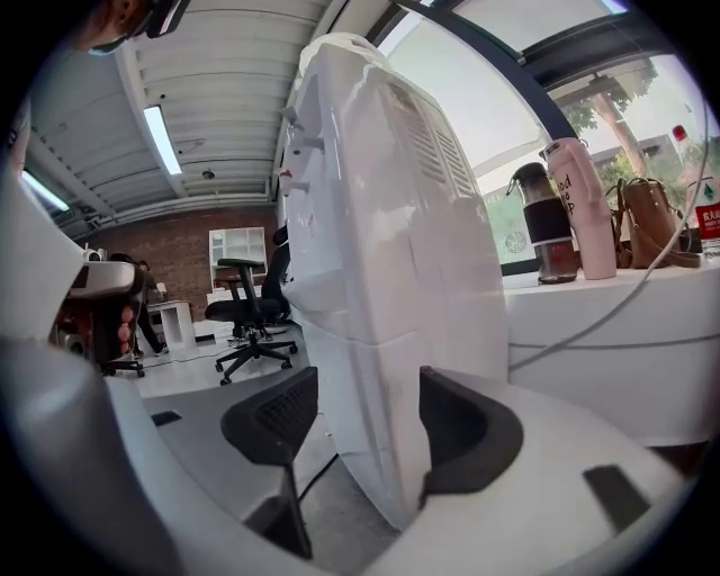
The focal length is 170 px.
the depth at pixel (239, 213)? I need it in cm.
276.9 cm
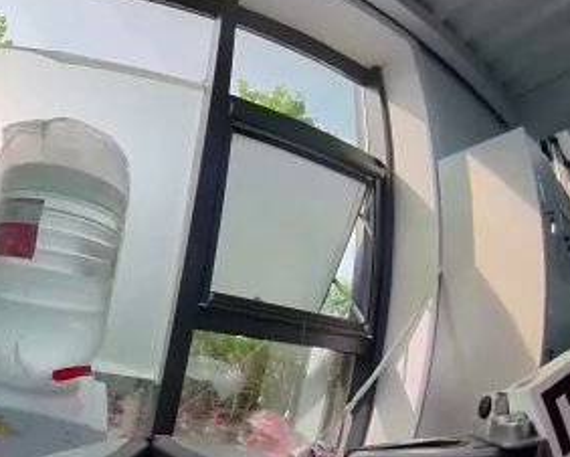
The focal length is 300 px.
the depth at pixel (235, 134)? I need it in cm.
130.3 cm
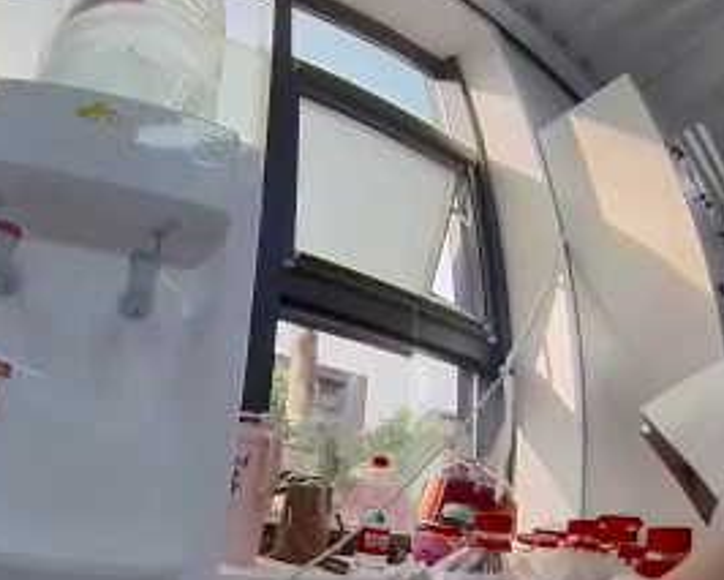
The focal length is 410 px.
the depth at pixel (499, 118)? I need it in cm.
188.7 cm
